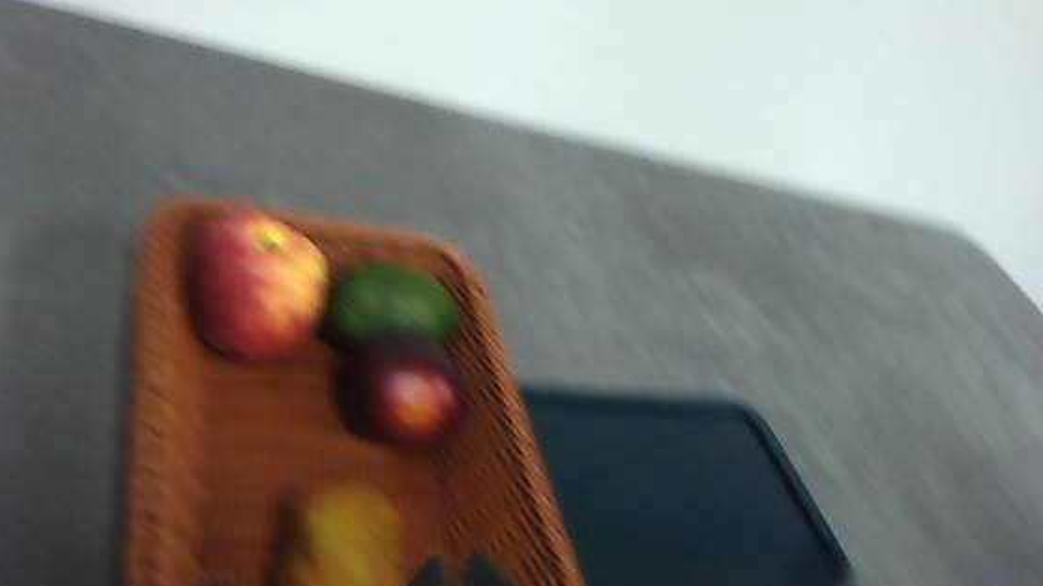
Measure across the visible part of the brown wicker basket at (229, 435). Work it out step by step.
Actual size: about 19.6 cm
Opposite edges: (130, 462), (540, 462)
Apparent size = 540 - 130 = 410 px
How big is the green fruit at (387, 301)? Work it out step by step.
Actual size: about 6.9 cm
Opposite edges: (330, 303), (451, 300)
Apparent size = sqrt((451 - 330)^2 + (303 - 300)^2) = 121 px
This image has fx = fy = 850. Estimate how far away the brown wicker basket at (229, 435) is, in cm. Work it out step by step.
Distance = focal length * actual size / apparent size = 850 * 19.6 / 410 = 40.6 cm
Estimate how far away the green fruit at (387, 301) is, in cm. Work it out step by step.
Distance = focal length * actual size / apparent size = 850 * 6.9 / 121 = 48.5 cm
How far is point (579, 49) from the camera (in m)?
0.794
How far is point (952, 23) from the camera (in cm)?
87.4
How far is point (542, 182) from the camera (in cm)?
77.0
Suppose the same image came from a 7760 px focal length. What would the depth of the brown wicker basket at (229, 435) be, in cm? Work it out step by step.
Distance = focal length * actual size / apparent size = 7760 * 19.6 / 410 = 371.0 cm
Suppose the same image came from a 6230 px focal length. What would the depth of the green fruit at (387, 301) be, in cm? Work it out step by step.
Distance = focal length * actual size / apparent size = 6230 * 6.9 / 121 = 355.3 cm
